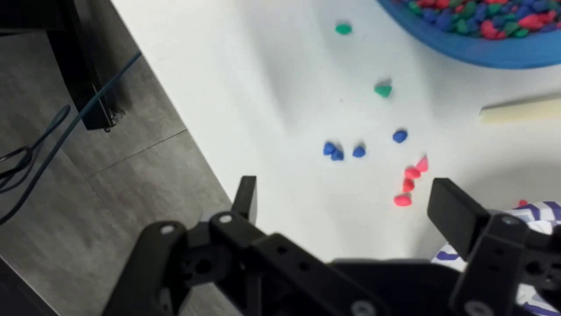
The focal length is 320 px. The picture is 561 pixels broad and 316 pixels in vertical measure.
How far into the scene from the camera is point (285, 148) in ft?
0.693

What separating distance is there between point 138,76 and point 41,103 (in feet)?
1.158

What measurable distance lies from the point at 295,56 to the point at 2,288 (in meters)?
1.656

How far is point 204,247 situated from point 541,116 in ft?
0.741

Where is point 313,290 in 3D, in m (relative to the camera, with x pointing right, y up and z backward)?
(0.007, -0.031, -0.076)

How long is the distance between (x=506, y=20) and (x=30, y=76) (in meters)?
1.290

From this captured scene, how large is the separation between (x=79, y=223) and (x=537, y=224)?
1403mm

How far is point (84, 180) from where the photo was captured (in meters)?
1.162

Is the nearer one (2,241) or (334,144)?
(334,144)

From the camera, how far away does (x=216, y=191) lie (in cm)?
120.3

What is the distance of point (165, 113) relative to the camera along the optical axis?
108.1 cm

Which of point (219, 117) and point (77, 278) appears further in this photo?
point (77, 278)

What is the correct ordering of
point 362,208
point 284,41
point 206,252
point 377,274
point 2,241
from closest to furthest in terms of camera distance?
1. point 377,274
2. point 206,252
3. point 284,41
4. point 362,208
5. point 2,241

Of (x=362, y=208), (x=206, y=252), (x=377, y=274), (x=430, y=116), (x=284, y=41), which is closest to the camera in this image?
(x=377, y=274)

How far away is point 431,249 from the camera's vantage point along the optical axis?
9.81 inches

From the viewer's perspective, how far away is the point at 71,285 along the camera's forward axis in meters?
1.337

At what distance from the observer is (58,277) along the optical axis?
1.319m

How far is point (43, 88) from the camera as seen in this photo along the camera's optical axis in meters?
1.053

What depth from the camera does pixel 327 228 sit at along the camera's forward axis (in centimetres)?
23.6

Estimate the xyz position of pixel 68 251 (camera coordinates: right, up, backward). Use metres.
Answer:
(-0.849, -0.364, -1.274)

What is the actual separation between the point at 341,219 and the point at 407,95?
0.096m

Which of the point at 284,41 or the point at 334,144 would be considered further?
the point at 334,144

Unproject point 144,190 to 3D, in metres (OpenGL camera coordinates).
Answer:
(-0.509, -0.114, -1.186)
